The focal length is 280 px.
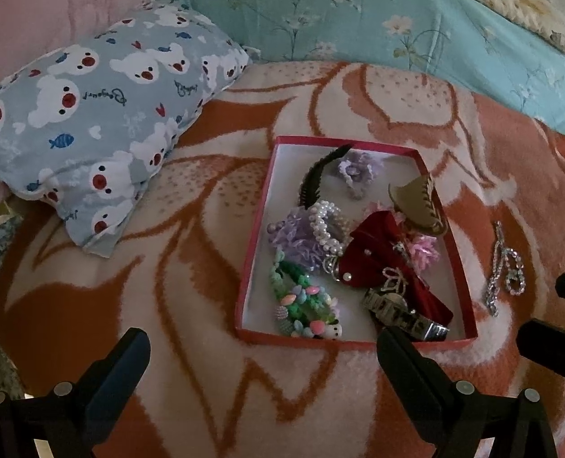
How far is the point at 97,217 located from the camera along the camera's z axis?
0.972ft

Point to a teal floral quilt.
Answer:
(349, 5)

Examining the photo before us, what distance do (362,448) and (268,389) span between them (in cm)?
9.2

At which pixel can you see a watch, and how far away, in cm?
(402,315), 21.3 cm

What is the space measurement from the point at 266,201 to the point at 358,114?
274mm

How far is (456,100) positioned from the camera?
458 mm

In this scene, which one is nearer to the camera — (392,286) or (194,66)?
(392,286)

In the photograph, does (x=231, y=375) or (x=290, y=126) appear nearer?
(x=231, y=375)

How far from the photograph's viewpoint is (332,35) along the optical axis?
19.20 inches

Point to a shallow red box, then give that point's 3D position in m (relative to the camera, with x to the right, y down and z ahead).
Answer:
[254, 235], at (-0.028, 0.006, 0.278)

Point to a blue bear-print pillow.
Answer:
(101, 122)

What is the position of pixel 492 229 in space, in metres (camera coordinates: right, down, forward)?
(0.304, -0.006, 0.321)

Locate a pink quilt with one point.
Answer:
[11, 23]

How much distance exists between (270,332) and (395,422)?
0.13 metres

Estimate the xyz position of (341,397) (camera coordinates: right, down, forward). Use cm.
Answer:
(4.9, 13.2, 18.9)

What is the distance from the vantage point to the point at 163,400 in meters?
0.19

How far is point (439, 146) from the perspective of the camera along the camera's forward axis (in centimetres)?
42.1

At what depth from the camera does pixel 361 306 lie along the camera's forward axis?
24.3cm

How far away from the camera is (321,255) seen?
0.26 meters

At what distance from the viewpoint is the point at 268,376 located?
0.20m

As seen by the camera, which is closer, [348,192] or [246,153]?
[348,192]

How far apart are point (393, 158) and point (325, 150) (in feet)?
0.34

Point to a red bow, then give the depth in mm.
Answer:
(375, 257), 247 mm
